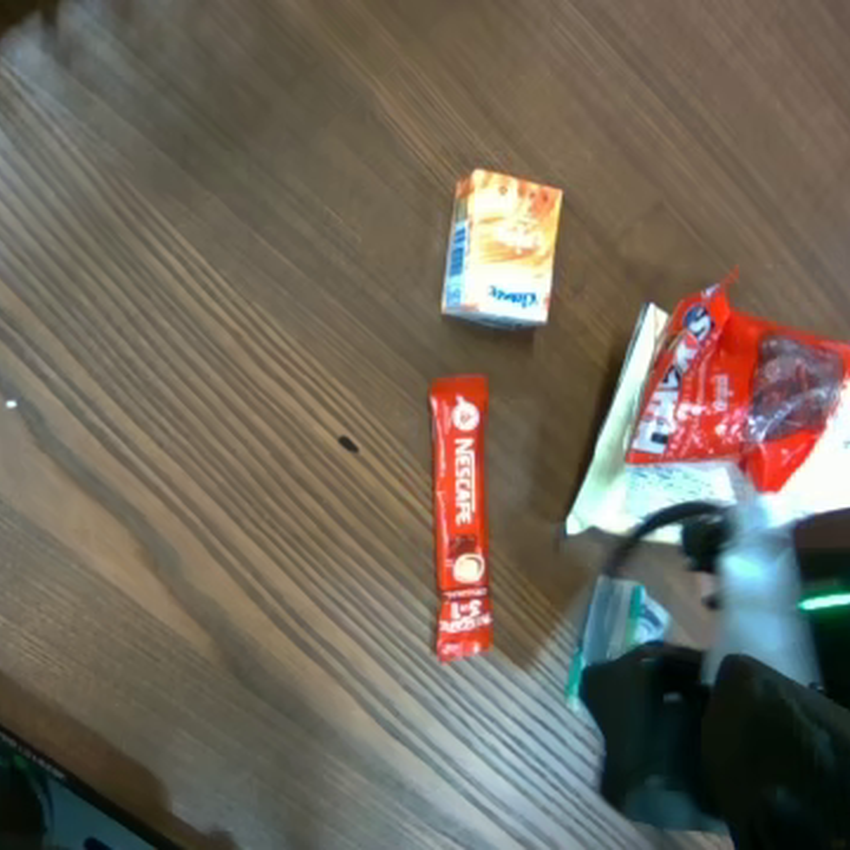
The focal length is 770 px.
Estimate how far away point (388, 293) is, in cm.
41.0
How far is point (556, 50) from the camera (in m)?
0.434
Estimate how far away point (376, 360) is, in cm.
40.9
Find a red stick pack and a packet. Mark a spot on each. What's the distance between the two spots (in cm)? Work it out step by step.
Red stick pack: pixel (456, 393), depth ≈ 41.4 cm
Packet: pixel (752, 376), depth ≈ 39.5 cm
Gap in the image plane ≈ 15.1 cm
Depth gap = 41.4 − 39.5 = 1.9 cm
Total distance = √(gap in the image plane² + depth gap²) = √(15.1² + 1.9²) = 15.2 cm
